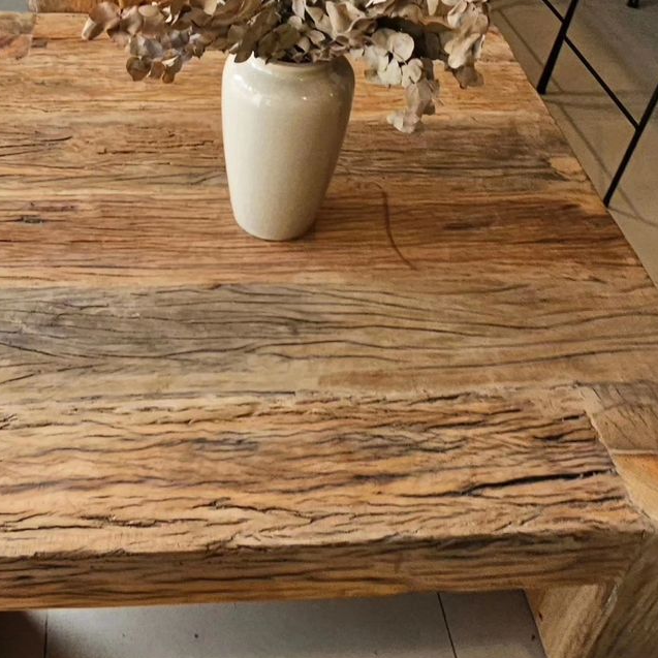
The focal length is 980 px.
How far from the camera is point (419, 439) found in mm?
1066

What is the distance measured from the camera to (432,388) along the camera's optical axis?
112 centimetres

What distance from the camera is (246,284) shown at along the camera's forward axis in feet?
3.97

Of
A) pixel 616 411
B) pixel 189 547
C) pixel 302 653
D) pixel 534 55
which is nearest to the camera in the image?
pixel 189 547

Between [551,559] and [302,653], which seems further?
[302,653]

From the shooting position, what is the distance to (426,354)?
1.15m

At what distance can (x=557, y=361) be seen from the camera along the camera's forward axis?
46.2 inches

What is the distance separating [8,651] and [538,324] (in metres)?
0.80

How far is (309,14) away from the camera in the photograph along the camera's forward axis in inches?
40.0

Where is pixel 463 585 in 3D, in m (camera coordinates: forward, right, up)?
(1.06, 0.14, -0.27)

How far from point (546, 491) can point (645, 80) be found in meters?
1.89

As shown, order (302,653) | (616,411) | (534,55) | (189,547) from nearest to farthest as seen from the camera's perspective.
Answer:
(189,547) < (616,411) < (302,653) < (534,55)

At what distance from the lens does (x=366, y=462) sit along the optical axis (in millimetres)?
1036

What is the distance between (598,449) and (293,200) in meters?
0.46

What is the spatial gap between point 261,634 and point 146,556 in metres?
0.46

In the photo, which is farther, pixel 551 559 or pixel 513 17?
pixel 513 17

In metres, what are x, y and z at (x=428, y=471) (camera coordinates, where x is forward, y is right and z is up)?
(1.04, 0.10, -0.15)

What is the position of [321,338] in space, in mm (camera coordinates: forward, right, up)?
(1152, -9, -10)

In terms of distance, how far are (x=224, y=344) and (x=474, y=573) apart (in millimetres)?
366

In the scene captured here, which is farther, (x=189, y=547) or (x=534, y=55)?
(x=534, y=55)

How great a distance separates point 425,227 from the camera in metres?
1.33

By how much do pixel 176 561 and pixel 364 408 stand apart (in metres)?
0.26

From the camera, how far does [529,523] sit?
3.33 ft
